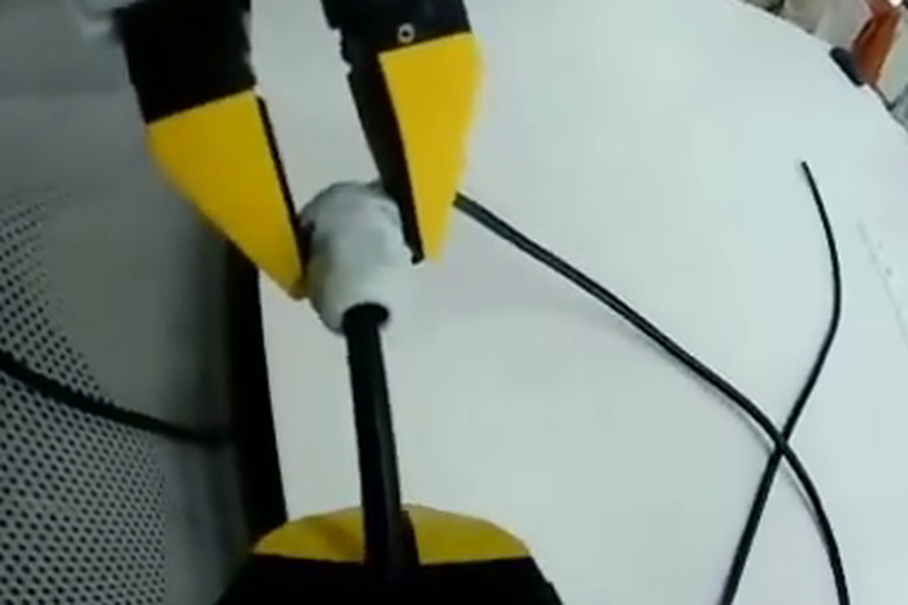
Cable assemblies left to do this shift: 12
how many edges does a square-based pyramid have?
Eight edges
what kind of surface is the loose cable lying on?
A plain white surface
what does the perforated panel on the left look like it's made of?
It looks like perforated metal.
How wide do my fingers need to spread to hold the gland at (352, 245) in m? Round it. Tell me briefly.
From the image, the width of the gland at (352, 245) is estimated at 0.02 m.
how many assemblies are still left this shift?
There are 12 cable assemblies left to do this shift.
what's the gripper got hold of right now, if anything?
It's gripping a light grey fitting with a black cable running through it.
